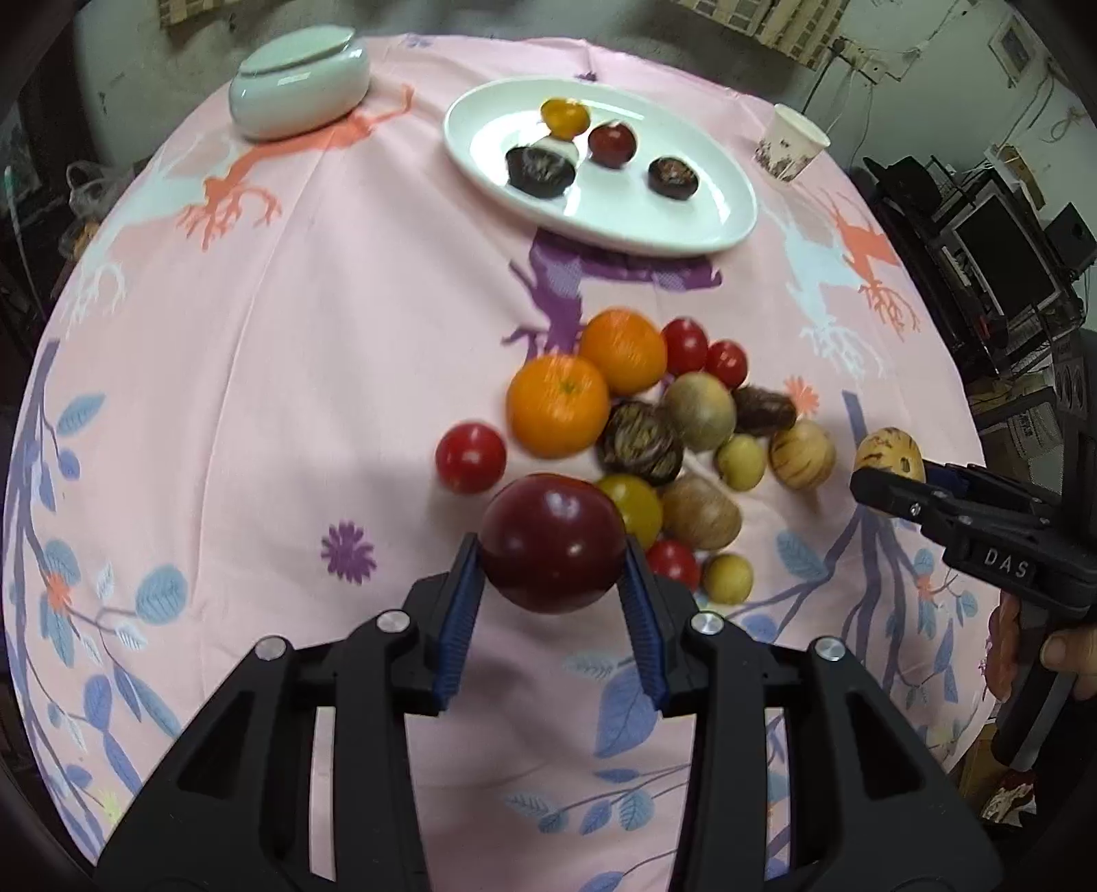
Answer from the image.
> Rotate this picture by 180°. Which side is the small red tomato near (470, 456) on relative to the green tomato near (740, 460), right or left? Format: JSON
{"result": "right"}
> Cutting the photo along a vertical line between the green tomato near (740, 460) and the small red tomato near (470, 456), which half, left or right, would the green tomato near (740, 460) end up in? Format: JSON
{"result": "right"}
